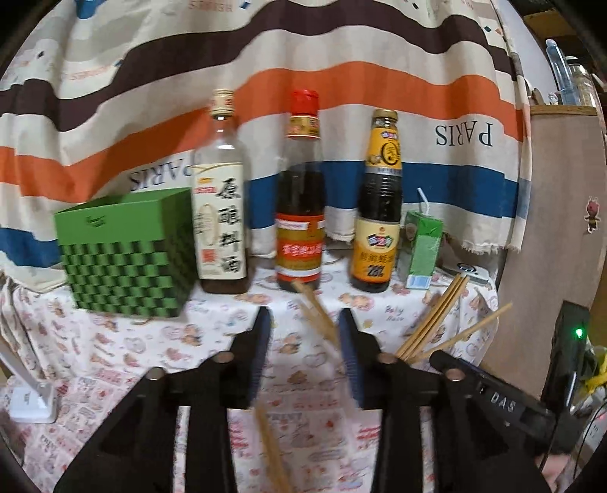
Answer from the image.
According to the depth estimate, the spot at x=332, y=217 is 32 centimetres from the camera.
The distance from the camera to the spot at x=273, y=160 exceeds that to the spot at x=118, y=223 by 9 centimetres.
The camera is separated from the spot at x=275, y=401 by 28 centimetres.
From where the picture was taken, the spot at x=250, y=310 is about 27 centimetres away.
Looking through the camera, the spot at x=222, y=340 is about 28 centimetres away.
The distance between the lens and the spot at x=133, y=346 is 25 centimetres.
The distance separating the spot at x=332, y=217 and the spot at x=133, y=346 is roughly 35 centimetres.
